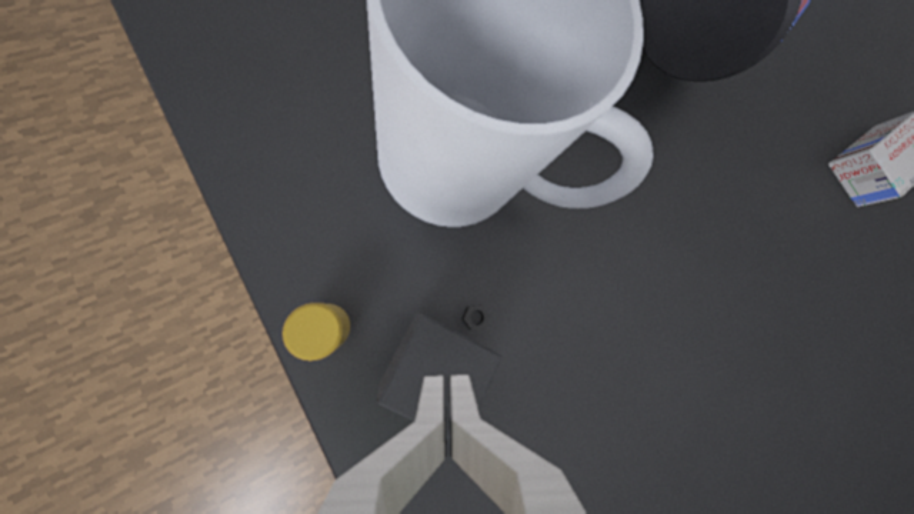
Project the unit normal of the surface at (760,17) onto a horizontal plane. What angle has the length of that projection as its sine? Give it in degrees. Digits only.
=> 90
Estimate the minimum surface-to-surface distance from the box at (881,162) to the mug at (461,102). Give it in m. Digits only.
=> 0.235
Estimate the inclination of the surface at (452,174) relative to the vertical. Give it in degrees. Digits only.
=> 0
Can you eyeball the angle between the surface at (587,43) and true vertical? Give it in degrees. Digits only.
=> 0
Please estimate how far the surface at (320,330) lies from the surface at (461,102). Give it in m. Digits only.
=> 0.153
